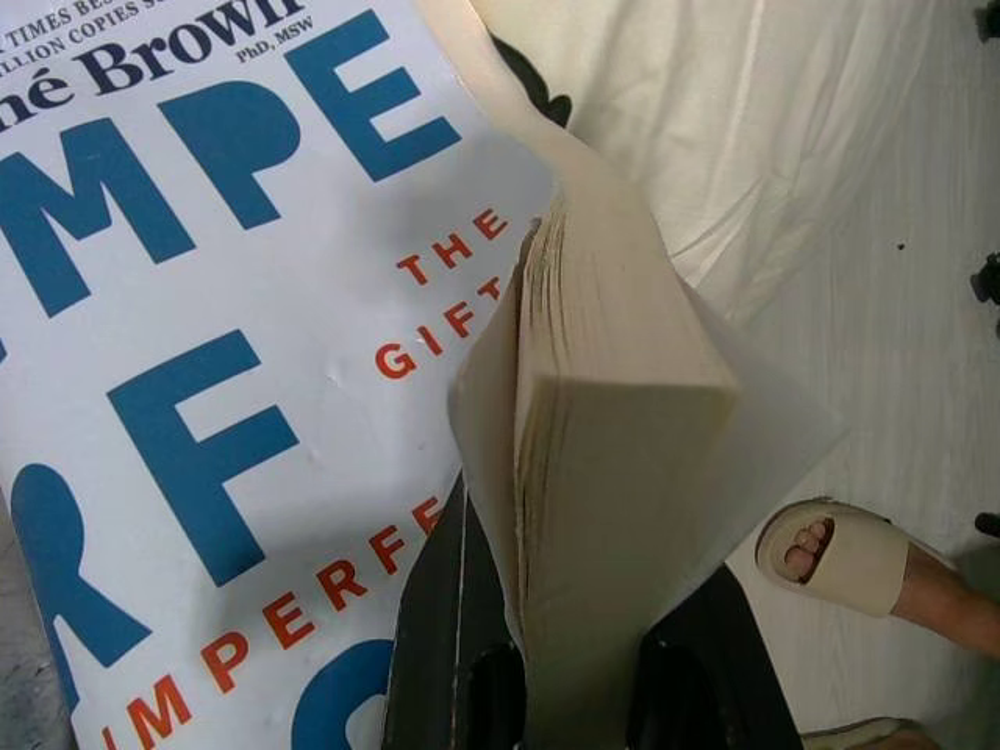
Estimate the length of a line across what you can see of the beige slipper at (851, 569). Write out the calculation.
True size ≈ 10.3 cm
Endpoints: (840, 604), (869, 513)
Apparent size = √((869 − 840)² + (604 − 513)²) = 96 px
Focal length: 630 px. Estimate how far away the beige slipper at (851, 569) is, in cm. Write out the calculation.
Depth = focal length × true size / apparent size = 630 × 10.3 / 96 = 67.6 cm
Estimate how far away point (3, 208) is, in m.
0.122
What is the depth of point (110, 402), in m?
0.112
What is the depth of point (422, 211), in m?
0.134
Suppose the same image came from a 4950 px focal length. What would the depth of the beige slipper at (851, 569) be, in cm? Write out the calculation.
Depth = focal length × true size / apparent size = 4950 × 10.3 / 96 = 531.1 cm
